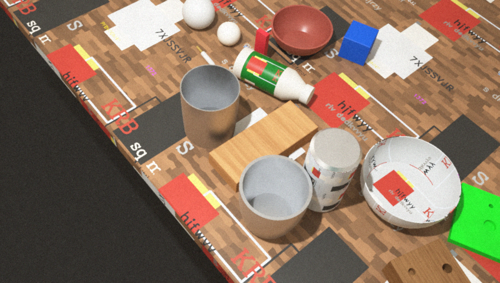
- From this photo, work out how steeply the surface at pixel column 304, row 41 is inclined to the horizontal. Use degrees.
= 0
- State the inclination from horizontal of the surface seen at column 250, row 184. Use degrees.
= 82
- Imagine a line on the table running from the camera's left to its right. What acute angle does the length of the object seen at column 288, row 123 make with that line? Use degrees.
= 40
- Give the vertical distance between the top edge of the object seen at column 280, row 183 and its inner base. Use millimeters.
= 82
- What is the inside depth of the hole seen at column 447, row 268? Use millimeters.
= 17
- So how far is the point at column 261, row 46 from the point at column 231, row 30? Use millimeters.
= 63
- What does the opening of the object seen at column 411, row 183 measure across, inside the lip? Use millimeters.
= 133
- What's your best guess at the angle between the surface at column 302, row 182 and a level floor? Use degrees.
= 88
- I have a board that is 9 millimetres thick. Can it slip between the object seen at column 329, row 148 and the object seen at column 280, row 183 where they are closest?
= No
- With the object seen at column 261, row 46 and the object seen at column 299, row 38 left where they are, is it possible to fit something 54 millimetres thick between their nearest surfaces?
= No
